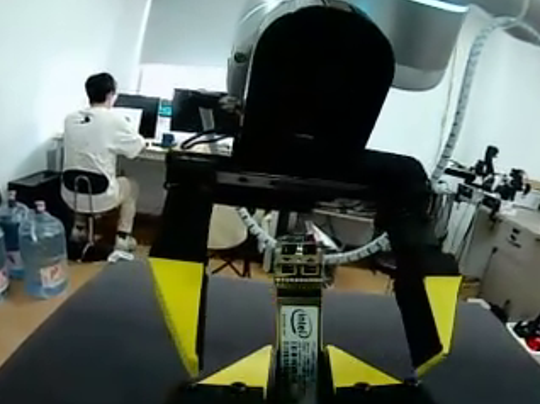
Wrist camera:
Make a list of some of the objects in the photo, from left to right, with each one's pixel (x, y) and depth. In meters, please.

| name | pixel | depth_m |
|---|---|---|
| large plastic water bottle | [43, 240] | 1.436 |
| black computer monitor | [148, 107] | 2.691 |

